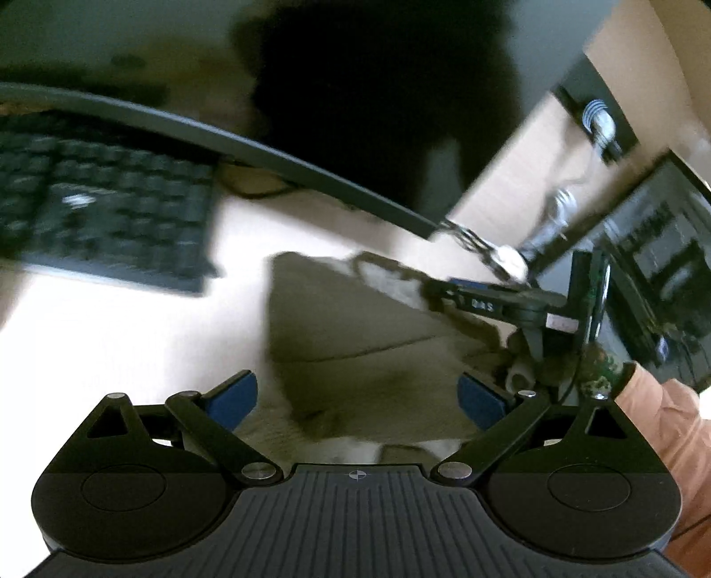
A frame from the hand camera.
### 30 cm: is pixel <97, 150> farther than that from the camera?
no

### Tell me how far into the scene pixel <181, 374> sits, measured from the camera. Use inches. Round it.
7 in

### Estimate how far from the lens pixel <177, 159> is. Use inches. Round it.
8 in

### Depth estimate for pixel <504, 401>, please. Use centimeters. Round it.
10 cm

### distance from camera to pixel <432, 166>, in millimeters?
247 mm

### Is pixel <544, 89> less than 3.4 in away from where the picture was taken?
no

